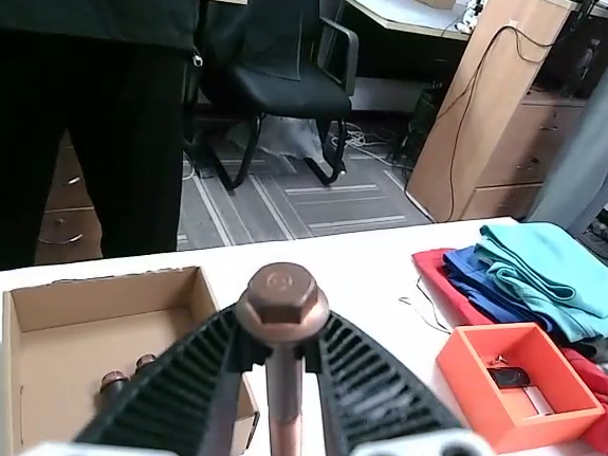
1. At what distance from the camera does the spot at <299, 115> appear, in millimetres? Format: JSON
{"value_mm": 1788}
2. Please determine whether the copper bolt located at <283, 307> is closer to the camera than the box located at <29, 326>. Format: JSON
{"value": true}
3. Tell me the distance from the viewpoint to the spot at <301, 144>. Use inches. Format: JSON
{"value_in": 86.6}
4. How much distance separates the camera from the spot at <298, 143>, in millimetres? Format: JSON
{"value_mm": 2193}
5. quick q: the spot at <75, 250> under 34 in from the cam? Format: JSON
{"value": false}
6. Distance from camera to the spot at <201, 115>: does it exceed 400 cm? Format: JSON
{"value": false}
